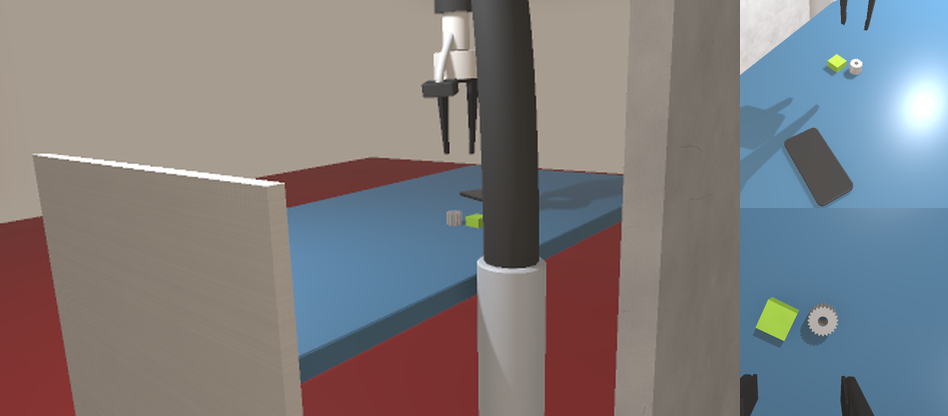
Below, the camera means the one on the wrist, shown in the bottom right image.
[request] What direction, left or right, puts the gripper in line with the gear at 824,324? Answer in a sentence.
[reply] With the gripper as reference, the gear at 824,324 sits to the right.
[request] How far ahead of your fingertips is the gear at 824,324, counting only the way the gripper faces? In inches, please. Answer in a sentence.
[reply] Along the gripper's pointing direction, the gear at 824,324 lies ahead of the fingertips by 4.4 in.
